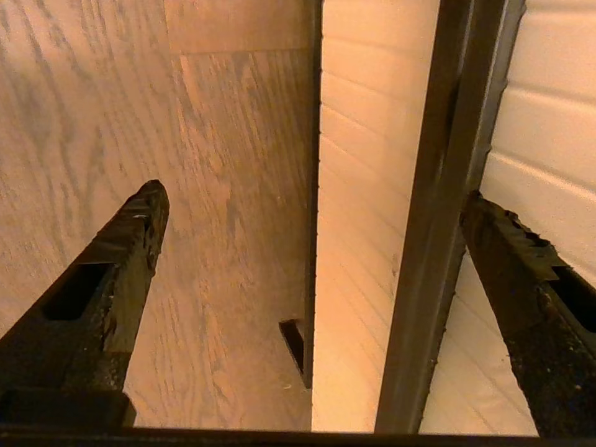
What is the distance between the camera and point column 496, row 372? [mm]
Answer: about 151 millimetres
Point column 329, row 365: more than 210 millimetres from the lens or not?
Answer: yes
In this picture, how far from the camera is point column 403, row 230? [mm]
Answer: about 206 millimetres
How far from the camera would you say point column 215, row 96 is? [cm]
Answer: about 37.1 centimetres
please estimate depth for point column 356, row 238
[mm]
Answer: about 262 millimetres
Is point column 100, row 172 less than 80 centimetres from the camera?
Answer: yes
